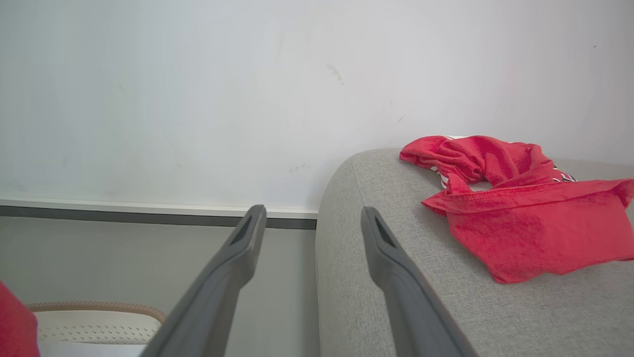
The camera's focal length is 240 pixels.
The distance between the camera and the spot at pixel [63, 123] comes out to 19.5 inches.
Of the spot at pixel [506, 210] and the spot at pixel [407, 13], the one with the larger depth is the spot at pixel [407, 13].
As far as I can tell, the spot at pixel [330, 63] is 18.0 inches from the camera.
From where the picture was taken, the spot at pixel [465, 179] is about 10.8 inches away.
The camera depth at the spot at pixel [544, 140] is 22.4 inches.
From where the picture was taken, the spot at pixel [448, 295] is about 7.7 inches away.
Taking depth into account, the spot at pixel [330, 63] and the spot at pixel [465, 179] are 13.1 inches apart.
